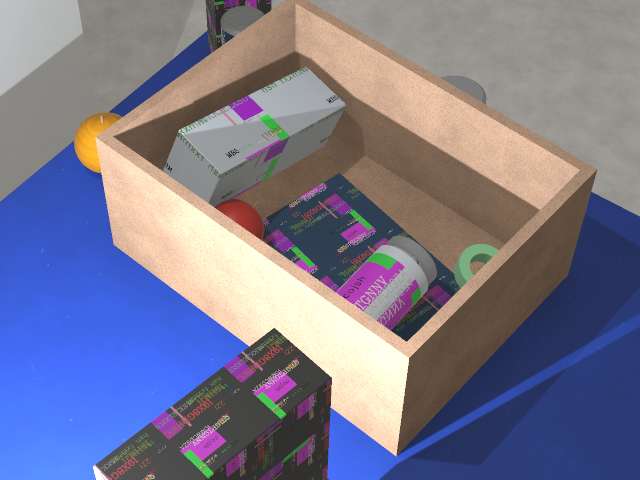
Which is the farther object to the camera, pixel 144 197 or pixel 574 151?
pixel 574 151

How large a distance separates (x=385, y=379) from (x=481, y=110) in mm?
316

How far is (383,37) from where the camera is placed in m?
2.55

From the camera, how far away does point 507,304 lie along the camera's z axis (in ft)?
4.06

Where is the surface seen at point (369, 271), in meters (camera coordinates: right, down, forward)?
(0.049, 0.031, 1.238)

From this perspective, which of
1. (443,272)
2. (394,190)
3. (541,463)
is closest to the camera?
(541,463)

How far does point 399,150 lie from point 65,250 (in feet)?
1.28

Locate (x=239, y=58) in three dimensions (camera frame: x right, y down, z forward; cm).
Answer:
(-8.7, -19.7, 135.3)

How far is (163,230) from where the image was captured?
1.27 meters

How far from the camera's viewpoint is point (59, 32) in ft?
6.15

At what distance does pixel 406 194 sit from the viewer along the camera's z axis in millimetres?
1429

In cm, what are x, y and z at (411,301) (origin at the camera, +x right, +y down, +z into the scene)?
(9.1, 6.1, 124.5)

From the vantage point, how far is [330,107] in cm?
138.2

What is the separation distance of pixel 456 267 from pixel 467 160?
0.12 meters

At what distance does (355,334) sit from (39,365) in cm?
35.5

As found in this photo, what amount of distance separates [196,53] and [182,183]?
1.048 feet

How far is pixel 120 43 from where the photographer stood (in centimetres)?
252.2

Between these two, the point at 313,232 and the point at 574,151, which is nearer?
the point at 313,232

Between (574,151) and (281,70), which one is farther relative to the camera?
(574,151)

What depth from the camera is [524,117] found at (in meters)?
2.41

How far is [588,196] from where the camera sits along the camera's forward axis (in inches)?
49.55

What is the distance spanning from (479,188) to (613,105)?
1.17m

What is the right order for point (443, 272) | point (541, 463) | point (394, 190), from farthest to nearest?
1. point (394, 190)
2. point (443, 272)
3. point (541, 463)
